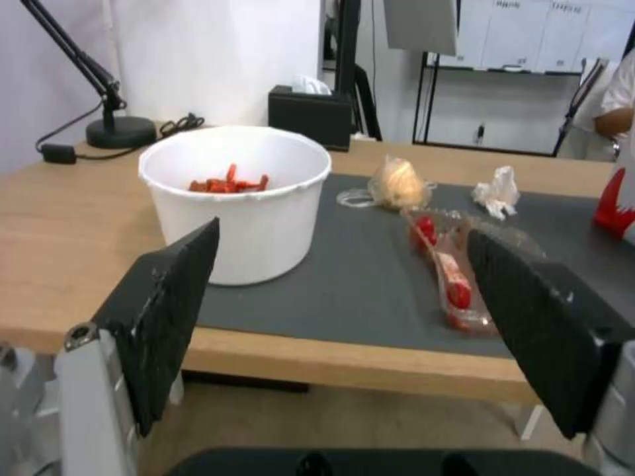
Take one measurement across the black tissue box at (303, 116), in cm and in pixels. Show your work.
Physical size: about 19.3 cm
Endpoints: (268, 111), (351, 124)
Size in pixels = sqrt((351 - 268)^2 + (124 - 111)^2) = 84 px
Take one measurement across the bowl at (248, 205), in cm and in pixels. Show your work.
Physical size: about 17.7 cm
Endpoints: (155, 205), (317, 205)
Size in pixels = 317 - 155 = 162 px
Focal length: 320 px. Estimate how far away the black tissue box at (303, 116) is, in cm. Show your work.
Depth = focal length * physical size / size in pixels = 320 * 19.3 / 84 = 73.5 cm
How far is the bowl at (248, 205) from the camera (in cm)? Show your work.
Depth = focal length * physical size / size in pixels = 320 * 17.7 / 162 = 35.0 cm
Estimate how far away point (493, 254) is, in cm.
10.5
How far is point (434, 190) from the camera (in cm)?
62.4
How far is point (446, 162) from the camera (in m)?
0.774
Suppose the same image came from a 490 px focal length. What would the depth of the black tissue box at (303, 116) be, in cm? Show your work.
Depth = focal length * physical size / size in pixels = 490 * 19.3 / 84 = 112.6 cm
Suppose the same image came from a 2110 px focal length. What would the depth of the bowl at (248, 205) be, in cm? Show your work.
Depth = focal length * physical size / size in pixels = 2110 * 17.7 / 162 = 230.5 cm
